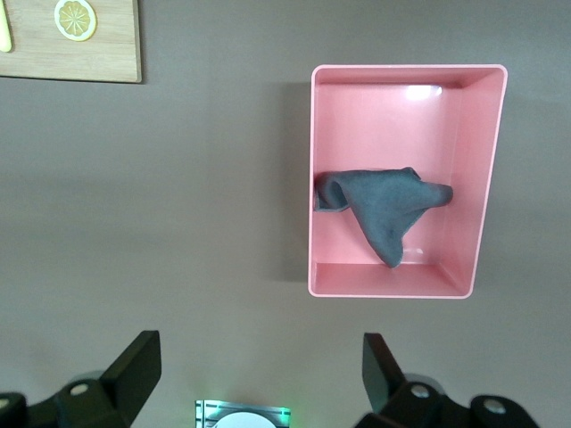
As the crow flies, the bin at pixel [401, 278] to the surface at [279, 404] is 37.4 cm.
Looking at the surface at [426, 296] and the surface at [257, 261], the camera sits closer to the surface at [426, 296].
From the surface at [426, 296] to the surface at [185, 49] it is 51.9 cm.
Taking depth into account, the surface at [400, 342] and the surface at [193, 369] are 40.6 cm apart.
